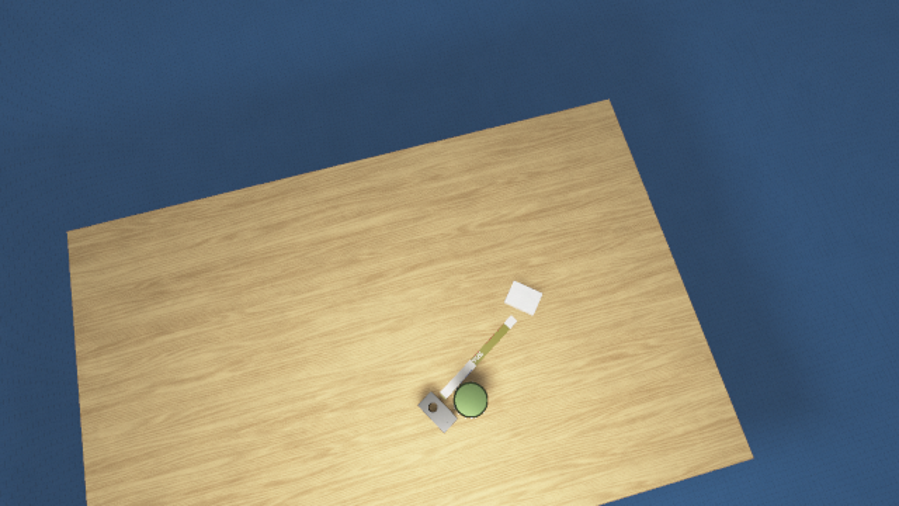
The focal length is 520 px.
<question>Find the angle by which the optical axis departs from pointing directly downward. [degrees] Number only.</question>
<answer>16</answer>
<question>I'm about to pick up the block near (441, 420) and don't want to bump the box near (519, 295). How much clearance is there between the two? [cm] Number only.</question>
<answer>24.4</answer>
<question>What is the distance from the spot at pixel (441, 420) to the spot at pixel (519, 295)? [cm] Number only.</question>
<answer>30.9</answer>
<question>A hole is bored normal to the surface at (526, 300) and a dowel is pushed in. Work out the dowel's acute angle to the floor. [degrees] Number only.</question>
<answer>89</answer>
